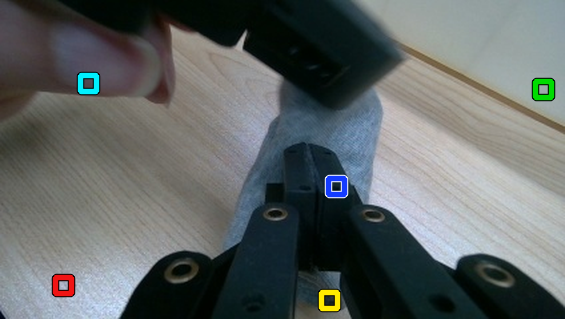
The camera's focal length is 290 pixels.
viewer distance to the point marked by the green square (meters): 0.142
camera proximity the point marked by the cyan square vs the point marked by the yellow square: point marked by the cyan square
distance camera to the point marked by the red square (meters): 0.104
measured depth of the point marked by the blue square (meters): 0.076
